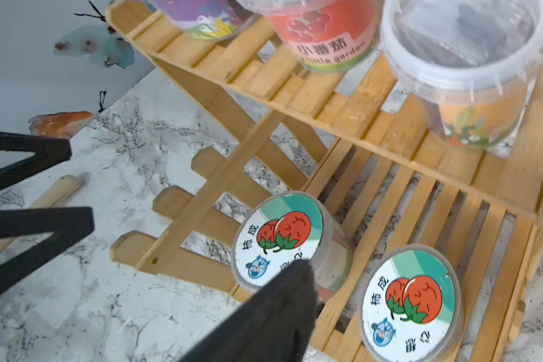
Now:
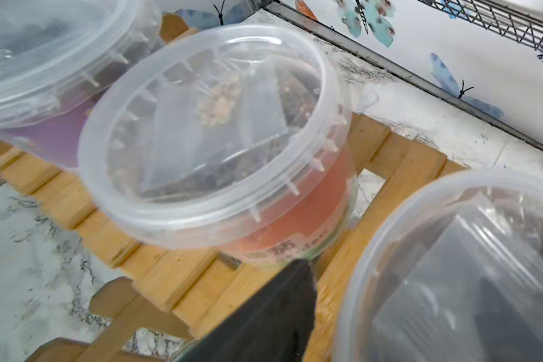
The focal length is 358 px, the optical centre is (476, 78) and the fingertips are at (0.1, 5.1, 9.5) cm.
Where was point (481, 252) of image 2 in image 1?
out of view
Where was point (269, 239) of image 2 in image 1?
[331, 30]
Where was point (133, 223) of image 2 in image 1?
out of view
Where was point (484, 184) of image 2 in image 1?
out of view
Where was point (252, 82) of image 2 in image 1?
out of view
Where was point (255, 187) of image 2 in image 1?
out of view
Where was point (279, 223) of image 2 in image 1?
[338, 11]
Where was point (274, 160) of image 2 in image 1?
out of view
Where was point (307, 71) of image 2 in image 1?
out of view
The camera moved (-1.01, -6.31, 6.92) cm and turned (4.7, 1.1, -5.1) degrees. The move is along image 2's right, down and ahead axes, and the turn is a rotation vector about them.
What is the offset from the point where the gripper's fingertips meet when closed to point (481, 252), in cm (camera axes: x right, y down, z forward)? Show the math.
Same point in image 1: out of view, so can't triangulate
Depth ≈ 8.6 cm
Right of the camera ≈ 0.1 cm
Down from the camera ≈ 3.9 cm
Offset = (right, down, depth) - fingertips = (0.1, 3.9, 8.6) - (0.1, 5.1, 9.5) = (0.0, -1.2, -0.9) cm
Would closing now pinch that exact spot? maybe
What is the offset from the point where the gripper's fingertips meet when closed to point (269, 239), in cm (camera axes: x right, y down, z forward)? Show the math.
Same point in image 1: (331, 30)
Lens distortion: small, but non-square pixels can throw off triangulation
Depth ≈ 11.6 cm
Right of the camera ≈ -6.8 cm
Down from the camera ≈ 4.9 cm
Offset = (right, down, depth) - fingertips = (-6.8, 4.9, 11.6) - (0.1, 5.1, 9.5) = (-6.9, -0.2, 2.1) cm
Would closing now pinch that exact spot? no
